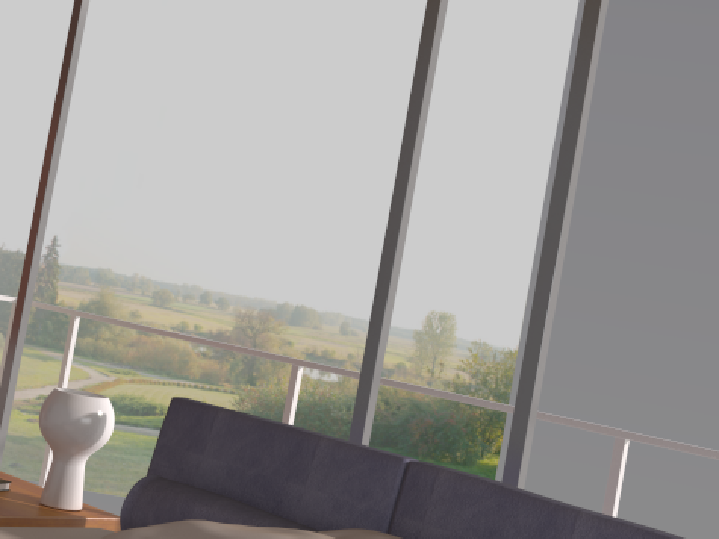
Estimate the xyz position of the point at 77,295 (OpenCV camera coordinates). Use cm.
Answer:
(-473, 45, 2228)

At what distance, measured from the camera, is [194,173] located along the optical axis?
22.7 m

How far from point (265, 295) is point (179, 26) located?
4841 mm

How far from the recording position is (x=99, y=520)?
3.87 metres

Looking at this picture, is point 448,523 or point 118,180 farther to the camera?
point 118,180

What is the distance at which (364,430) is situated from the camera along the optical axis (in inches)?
154

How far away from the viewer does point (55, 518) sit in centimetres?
374

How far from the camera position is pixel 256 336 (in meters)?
22.9

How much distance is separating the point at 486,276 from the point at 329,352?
3.07 metres

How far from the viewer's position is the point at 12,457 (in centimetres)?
2205

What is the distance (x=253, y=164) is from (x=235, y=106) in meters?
1.03

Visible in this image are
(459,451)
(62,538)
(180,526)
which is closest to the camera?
(180,526)

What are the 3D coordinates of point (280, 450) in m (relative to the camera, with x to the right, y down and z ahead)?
(-0.21, 0.47, 3.53)

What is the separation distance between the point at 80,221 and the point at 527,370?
19.4 metres

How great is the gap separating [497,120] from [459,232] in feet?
6.81

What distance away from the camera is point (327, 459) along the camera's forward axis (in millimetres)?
3440

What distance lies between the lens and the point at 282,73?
75.6 feet

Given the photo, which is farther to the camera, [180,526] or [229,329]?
[229,329]

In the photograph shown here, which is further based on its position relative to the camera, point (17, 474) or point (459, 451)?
point (459, 451)

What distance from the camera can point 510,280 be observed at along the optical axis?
23889 millimetres

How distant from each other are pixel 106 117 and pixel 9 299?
16657mm

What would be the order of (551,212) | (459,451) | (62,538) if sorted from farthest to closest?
(459,451)
(551,212)
(62,538)

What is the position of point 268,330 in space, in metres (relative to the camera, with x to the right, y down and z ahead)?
(-1.56, 1.05, 22.99)
